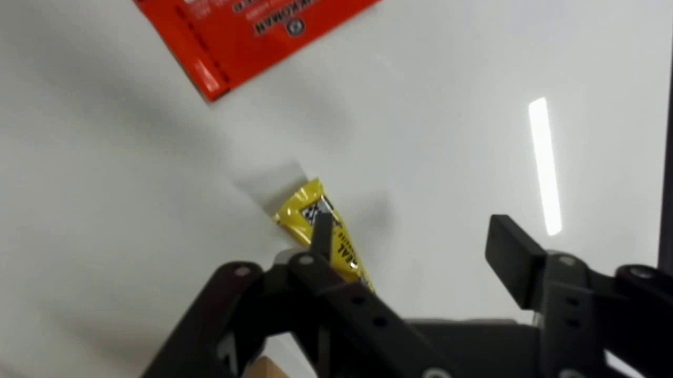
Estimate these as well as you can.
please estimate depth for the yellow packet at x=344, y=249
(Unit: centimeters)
approx. 21.6 centimeters
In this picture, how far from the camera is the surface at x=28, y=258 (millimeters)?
approx. 194 millimeters
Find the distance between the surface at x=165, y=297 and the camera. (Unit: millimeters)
approx. 223 millimeters
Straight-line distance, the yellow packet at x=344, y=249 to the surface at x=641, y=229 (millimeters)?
approx. 214 millimeters
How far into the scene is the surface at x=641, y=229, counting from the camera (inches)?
approx. 10.6 inches
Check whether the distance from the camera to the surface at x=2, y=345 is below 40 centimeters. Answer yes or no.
yes
